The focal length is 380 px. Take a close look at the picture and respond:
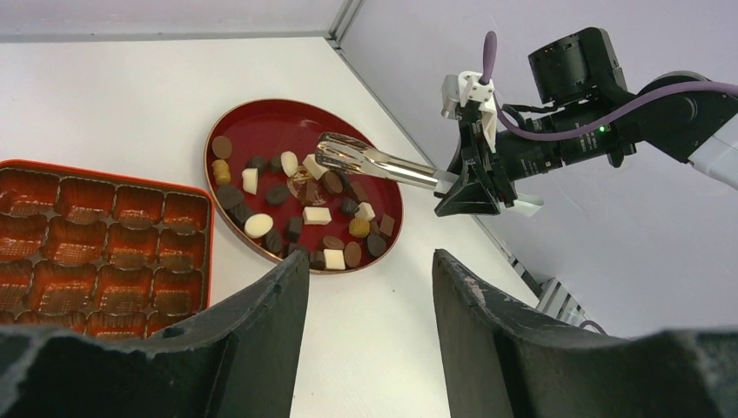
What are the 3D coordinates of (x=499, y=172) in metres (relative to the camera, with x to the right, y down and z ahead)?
(0.126, -0.038, 0.383)

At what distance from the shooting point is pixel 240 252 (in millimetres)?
452

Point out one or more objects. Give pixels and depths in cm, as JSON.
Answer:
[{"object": "orange box", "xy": [103, 247], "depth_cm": 34.1}, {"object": "red plate", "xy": [261, 122], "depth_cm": 57.8}, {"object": "chocolate", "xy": [315, 215], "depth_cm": 51.4}]

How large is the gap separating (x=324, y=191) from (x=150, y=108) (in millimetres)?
254

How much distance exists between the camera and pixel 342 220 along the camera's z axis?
551 mm

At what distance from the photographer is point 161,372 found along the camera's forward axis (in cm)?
4.6

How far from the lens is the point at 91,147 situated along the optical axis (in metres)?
0.425

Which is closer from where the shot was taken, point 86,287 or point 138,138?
point 86,287

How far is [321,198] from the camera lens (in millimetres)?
553

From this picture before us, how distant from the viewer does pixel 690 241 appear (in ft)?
2.006

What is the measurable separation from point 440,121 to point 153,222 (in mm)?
603

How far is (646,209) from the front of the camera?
2.082ft

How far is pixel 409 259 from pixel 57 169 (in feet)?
1.444

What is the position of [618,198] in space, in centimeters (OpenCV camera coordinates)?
(42.7, -2.0, 65.5)

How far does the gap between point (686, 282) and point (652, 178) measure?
19.2 cm

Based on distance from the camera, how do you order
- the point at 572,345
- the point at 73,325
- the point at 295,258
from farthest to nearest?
the point at 73,325
the point at 295,258
the point at 572,345

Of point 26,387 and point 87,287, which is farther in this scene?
point 87,287

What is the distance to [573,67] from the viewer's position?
0.351 m
